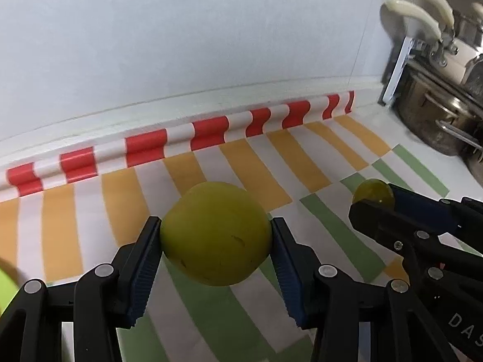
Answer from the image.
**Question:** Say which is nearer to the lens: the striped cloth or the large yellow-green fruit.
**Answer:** the large yellow-green fruit

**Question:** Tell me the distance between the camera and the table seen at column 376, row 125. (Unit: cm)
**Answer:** 38.3 centimeters

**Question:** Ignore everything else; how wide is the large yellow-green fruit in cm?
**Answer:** 4.3 centimeters

